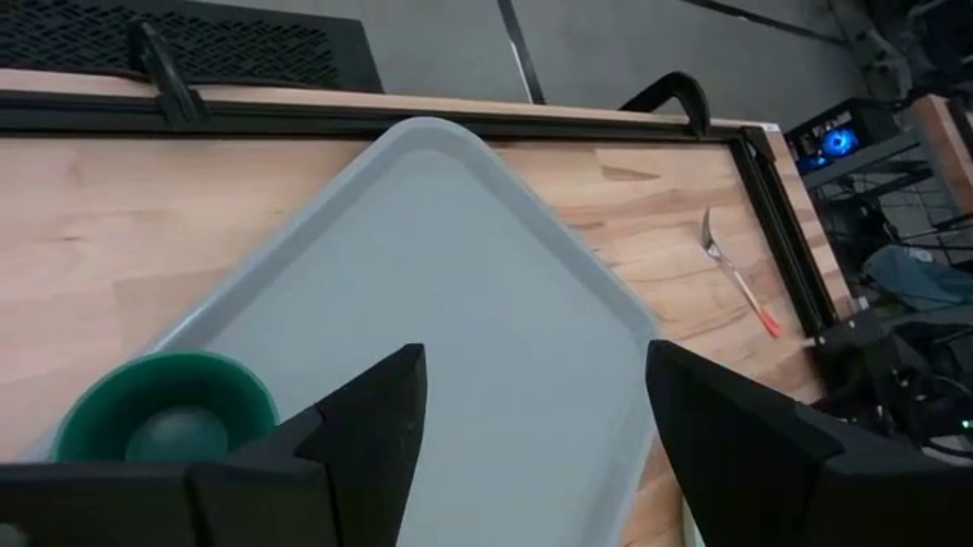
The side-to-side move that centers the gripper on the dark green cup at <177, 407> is 19.4 cm to the left.
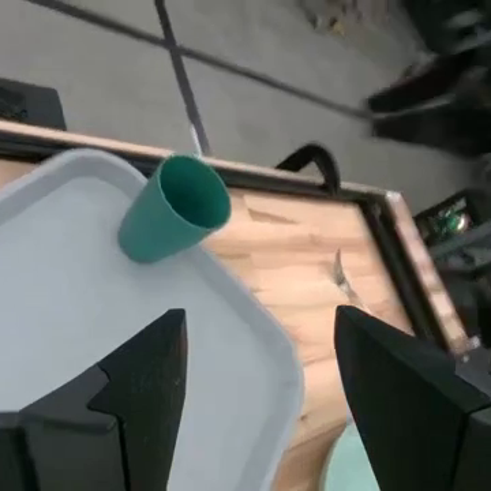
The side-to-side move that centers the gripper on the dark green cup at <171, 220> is 5.2 cm to the left.
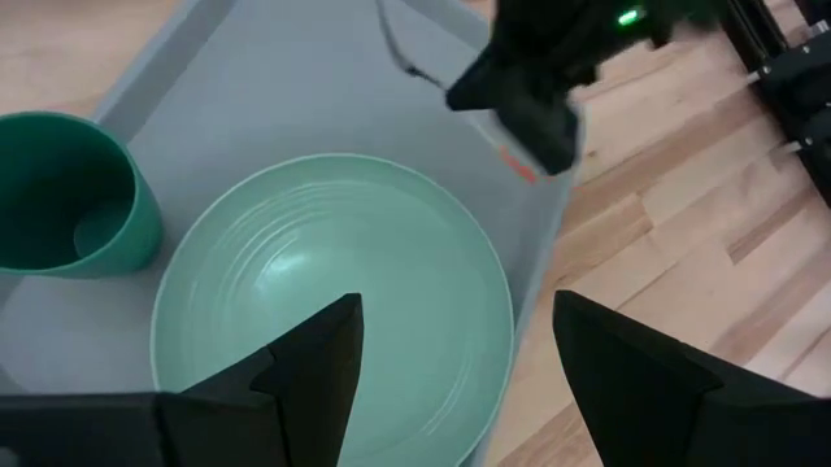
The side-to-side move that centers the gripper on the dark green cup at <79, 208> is 23.5 cm to the left.
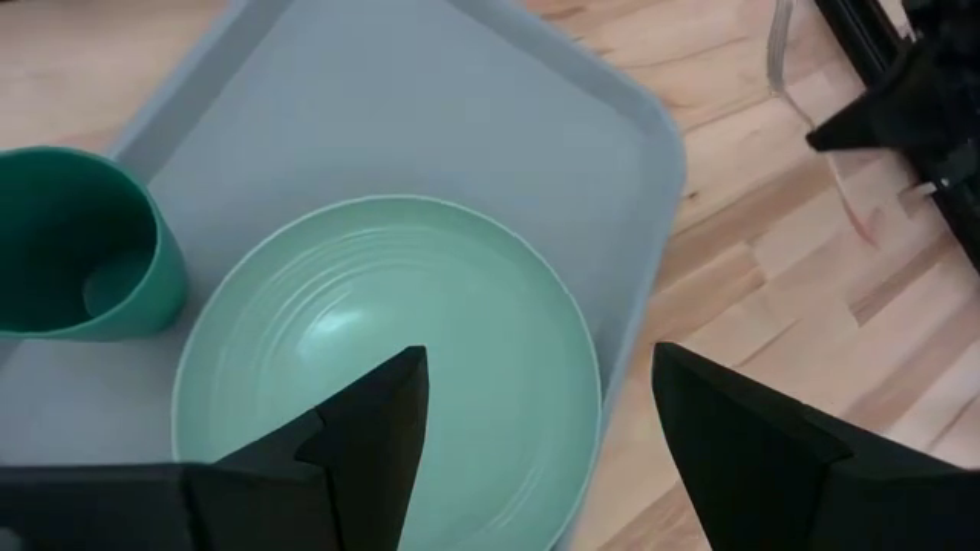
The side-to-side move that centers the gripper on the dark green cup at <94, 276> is 24.1 cm to the left.
